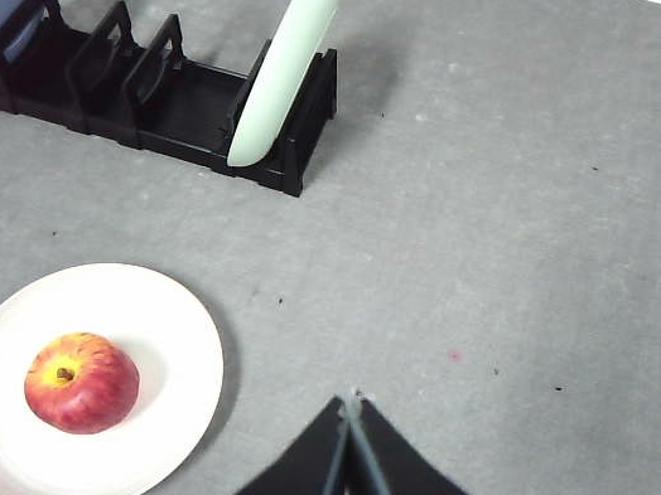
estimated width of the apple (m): 0.074
